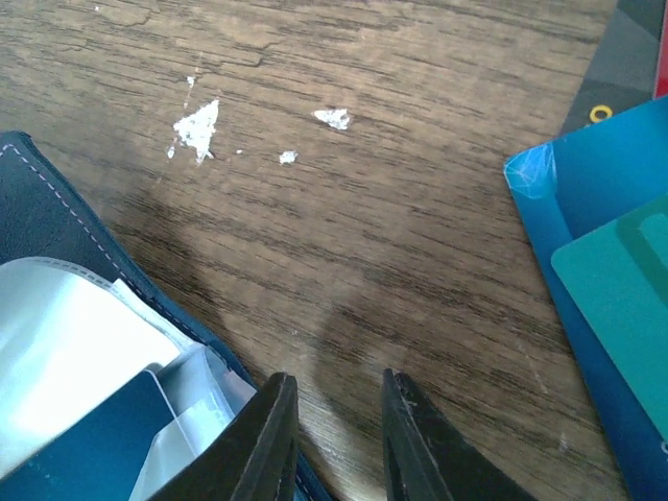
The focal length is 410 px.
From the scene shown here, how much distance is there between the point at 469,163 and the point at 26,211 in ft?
0.373

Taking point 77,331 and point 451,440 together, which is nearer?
point 451,440

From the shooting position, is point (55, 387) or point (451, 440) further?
point (55, 387)

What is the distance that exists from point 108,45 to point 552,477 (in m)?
0.175

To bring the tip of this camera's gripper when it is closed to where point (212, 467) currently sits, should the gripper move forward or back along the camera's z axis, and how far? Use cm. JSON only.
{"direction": "back", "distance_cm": 3.9}

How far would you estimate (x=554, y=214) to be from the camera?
8.8 cm

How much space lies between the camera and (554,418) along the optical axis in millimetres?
89

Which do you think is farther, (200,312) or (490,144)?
(200,312)

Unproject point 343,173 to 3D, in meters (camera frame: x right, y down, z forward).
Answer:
(0.003, -0.020, 0.106)

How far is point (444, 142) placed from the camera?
0.098 metres

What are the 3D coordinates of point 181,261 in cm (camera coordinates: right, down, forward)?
(-4.5, 0.3, 12.1)

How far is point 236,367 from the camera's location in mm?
111

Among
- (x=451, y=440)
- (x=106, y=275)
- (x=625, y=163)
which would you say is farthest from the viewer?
(x=106, y=275)

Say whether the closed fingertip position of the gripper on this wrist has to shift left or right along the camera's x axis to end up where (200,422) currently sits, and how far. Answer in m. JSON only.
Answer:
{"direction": "left", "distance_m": 0.035}

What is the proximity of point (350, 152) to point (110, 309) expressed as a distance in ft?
0.242

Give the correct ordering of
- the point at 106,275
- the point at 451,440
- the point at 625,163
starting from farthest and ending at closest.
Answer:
the point at 106,275, the point at 625,163, the point at 451,440

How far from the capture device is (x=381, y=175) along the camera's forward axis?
0.103 meters

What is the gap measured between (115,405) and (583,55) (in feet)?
0.473

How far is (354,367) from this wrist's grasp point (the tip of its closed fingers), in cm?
1.1

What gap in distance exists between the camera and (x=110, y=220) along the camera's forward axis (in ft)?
0.427

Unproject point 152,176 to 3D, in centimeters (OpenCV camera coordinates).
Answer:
(-5.5, -2.3, 12.5)

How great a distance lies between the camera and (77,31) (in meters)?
0.137

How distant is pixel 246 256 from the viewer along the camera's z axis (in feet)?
0.375

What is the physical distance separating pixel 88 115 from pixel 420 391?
0.134m

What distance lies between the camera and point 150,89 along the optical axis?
0.126 meters

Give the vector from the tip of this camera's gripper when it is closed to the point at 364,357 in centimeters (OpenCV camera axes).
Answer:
(0.7, -0.7, 0.8)

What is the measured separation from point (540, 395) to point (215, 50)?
12.5 cm
